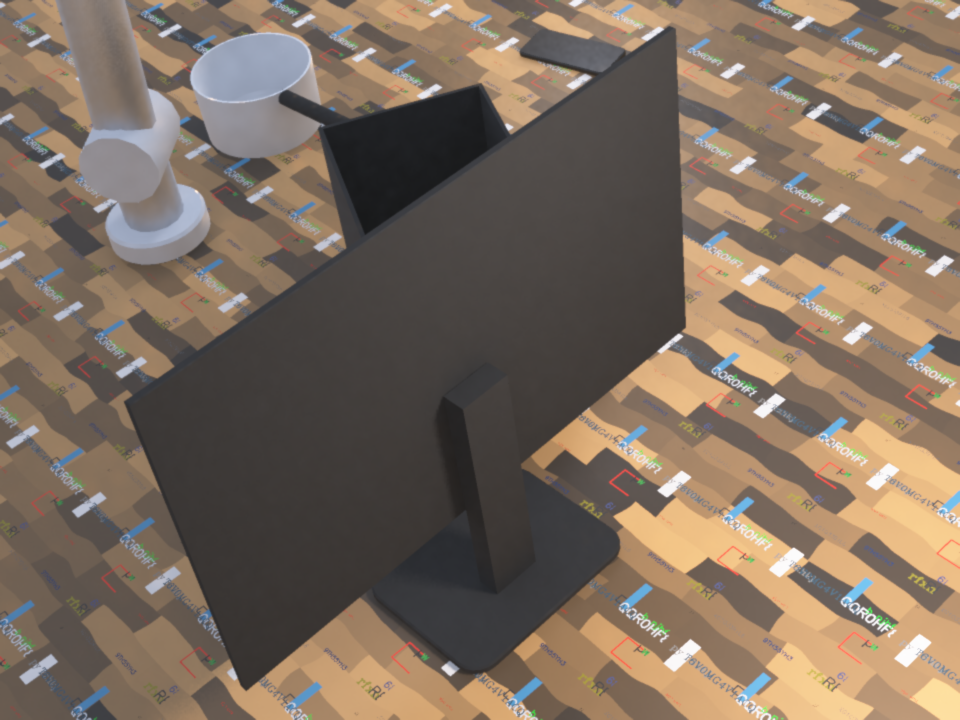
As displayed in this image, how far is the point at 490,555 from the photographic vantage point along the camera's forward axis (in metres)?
1.466

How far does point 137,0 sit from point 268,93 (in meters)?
0.398

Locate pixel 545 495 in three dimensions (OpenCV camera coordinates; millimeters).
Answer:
(69, 143, 1594)

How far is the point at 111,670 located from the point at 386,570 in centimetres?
32.5

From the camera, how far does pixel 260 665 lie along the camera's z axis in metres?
1.328

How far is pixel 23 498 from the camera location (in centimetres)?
169.5

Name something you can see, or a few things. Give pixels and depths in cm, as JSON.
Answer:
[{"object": "phone", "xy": [571, 52], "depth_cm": 218.0}]

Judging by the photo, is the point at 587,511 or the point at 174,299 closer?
the point at 587,511

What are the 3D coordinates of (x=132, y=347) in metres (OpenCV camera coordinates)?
(-0.426, -0.015, 1.854)

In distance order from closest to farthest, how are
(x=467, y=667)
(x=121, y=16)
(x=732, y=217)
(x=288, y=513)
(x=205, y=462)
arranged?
1. (x=205, y=462)
2. (x=288, y=513)
3. (x=467, y=667)
4. (x=121, y=16)
5. (x=732, y=217)

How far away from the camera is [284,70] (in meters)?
2.188

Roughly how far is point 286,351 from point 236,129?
3.193 ft

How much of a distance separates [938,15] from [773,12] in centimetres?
23.1

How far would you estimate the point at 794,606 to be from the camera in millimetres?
1470

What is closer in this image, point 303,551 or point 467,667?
point 303,551

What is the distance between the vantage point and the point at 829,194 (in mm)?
1901

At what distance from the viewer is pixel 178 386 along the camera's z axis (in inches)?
43.35

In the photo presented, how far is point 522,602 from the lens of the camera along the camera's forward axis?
4.920 ft
